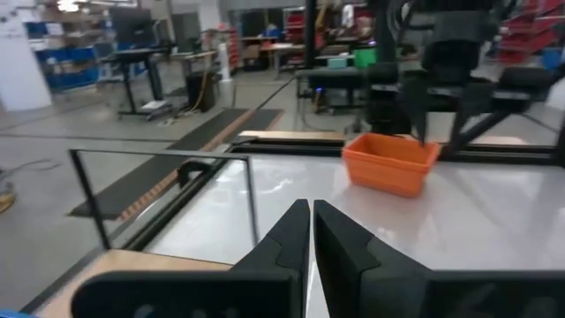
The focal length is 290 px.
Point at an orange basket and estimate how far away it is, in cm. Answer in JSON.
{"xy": [389, 162], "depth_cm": 49.4}
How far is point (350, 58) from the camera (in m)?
1.065
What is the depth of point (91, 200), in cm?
33.2
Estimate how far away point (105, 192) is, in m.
2.151
